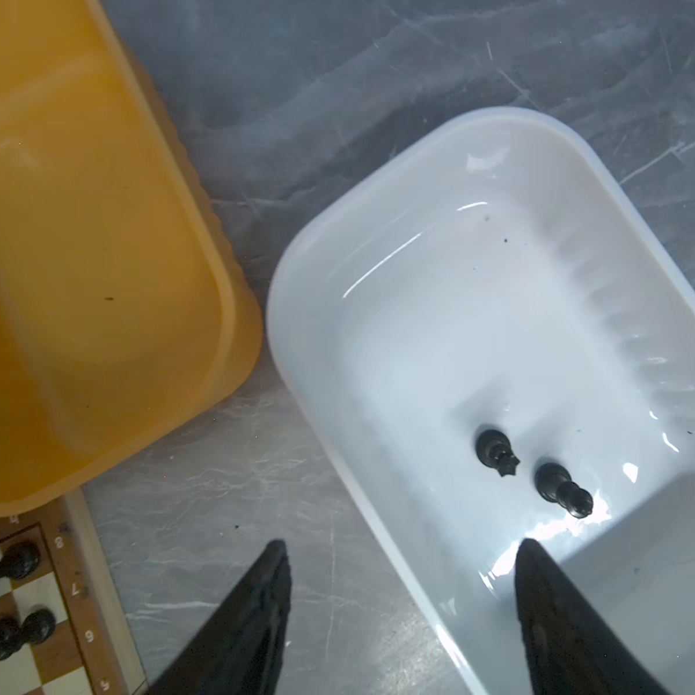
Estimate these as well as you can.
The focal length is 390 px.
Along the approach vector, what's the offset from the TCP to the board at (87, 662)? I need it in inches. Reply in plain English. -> In the gripper's forward direction, the gap from the tips to the board at (87, 662) measures 2.3 inches.
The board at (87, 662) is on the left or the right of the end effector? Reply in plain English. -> Horizontally, the board at (87, 662) is offset from the gripper to the left.
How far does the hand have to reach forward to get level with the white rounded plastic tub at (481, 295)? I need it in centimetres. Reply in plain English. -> Along the tool axis, the white rounded plastic tub at (481, 295) sits beyond the tool tip by 15.5 centimetres.
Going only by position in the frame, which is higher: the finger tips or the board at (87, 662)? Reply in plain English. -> The finger tips are higher in the frame.
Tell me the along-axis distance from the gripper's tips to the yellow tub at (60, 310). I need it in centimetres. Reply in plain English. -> The forward offset of the yellow tub at (60, 310) from the gripper's fingertips along the tool axis is 16.3 centimetres.
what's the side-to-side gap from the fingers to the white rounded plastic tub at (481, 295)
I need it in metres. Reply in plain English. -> The lateral shift required before the jaws line up with the white rounded plastic tub at (481, 295) is 0.048 metres right.
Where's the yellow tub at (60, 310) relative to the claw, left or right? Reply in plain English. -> To center on the yellow tub at (60, 310), the arm must translate left.
